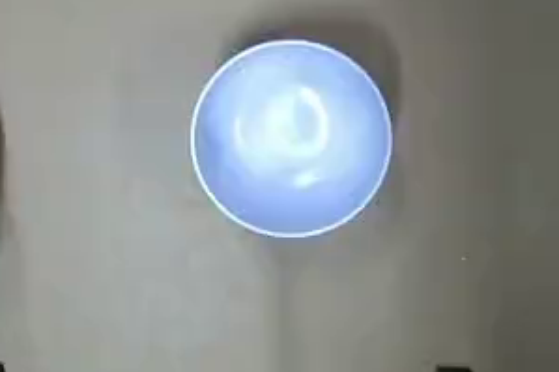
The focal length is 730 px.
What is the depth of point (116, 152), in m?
0.551
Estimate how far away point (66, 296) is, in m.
0.572
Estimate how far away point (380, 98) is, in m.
0.492
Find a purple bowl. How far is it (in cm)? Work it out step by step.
Pixel: (292, 139)
Edge pixels: (191, 139), (393, 139)
Apparent size = 393 - 191 = 202 px
Physical size ≈ 13.7 cm
Distance = focal length * physical size / apparent size = 730 * 13.7 / 202 = 49.5 cm
